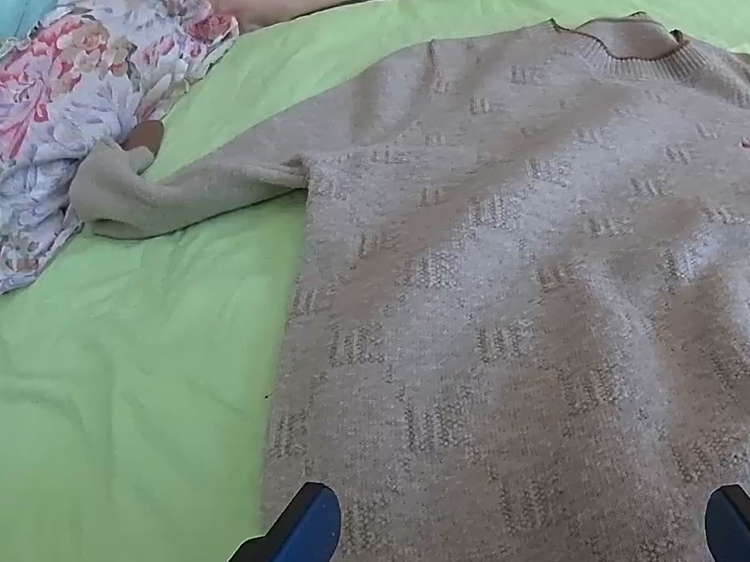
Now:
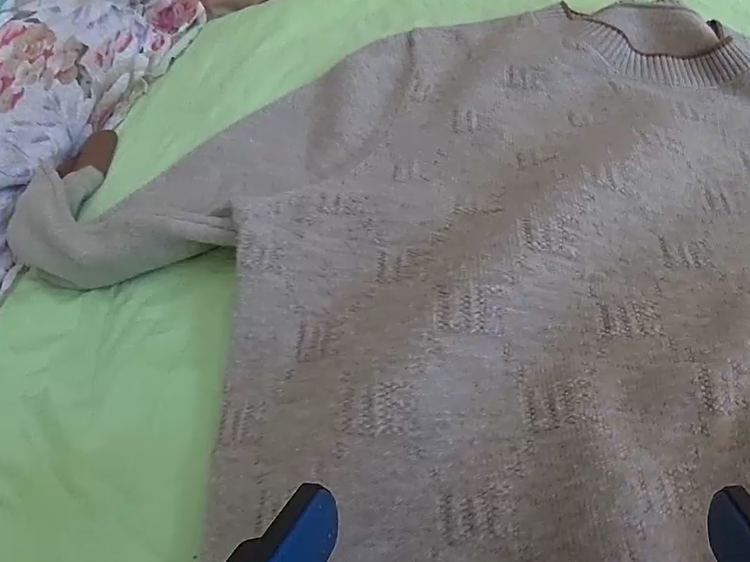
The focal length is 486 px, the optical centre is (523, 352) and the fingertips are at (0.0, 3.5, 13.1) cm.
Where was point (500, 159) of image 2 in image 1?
[509, 131]
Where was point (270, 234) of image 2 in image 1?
[335, 174]
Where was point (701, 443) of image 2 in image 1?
[669, 298]
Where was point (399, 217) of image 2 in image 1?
[435, 165]
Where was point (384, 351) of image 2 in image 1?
[432, 240]
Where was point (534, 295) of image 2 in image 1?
[540, 207]
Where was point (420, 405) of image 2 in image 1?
[461, 269]
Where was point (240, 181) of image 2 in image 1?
[295, 150]
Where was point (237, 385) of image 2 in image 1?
[309, 276]
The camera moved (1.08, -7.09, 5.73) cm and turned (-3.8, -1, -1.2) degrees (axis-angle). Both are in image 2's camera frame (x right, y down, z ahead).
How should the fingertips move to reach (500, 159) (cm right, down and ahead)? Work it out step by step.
In image 1: (509, 131)
Lens distortion: too large to triangulate
Depth by eye ≈ 23.2 cm
Right of the camera ≈ -1.2 cm
Down from the camera ≈ -9.8 cm
From the fingertips = (right, down, depth) − fingertips = (-1.2, -9.8, 23.2) − (0.0, 3.5, 13.1) = (-1.2, -13.3, 10.1) cm
Between the fingers? no
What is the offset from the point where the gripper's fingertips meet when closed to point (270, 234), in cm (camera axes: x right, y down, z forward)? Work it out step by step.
In image 1: (335, 174)
Lens distortion: too large to triangulate
Depth by eye ≈ 19.8 cm
Right of the camera ≈ -11.7 cm
Down from the camera ≈ -5.5 cm
From the fingertips = (right, down, depth) − fingertips = (-11.7, -5.5, 19.8) − (0.0, 3.5, 13.1) = (-11.7, -9.0, 6.7) cm
Between the fingers? no
